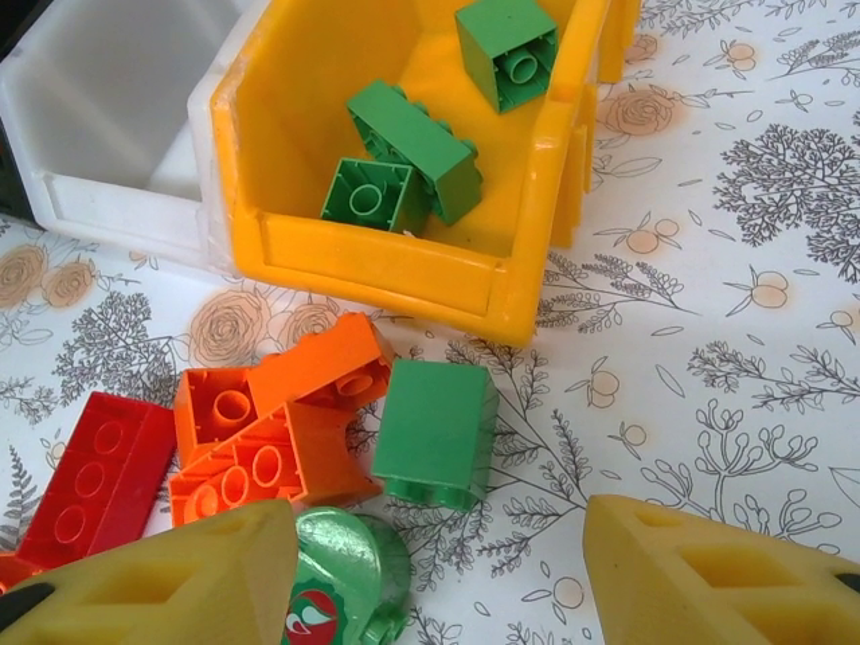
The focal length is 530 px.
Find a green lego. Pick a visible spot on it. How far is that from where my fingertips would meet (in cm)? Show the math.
Where the fingertips would meet: pixel (440, 521), depth ≈ 9.3 cm
Green lego: pixel (398, 133), depth ≈ 21.1 cm
Ahead = object depth - fingertip depth = 21.1 - 9.3 = 11.8 cm
Right of the fingertips ≈ -1.6 cm
Down from the fingertips ≈ -11.1 cm
Distance = √(ahead² + right² + down²) = √(11.8² + (-1.6)² + (-11.1)²) = 16.3 cm
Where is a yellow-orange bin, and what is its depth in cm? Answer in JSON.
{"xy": [285, 131], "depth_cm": 20.3}
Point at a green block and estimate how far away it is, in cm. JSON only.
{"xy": [437, 429], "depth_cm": 16.1}
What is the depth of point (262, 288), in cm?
24.0
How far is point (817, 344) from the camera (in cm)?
17.5
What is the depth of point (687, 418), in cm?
17.5
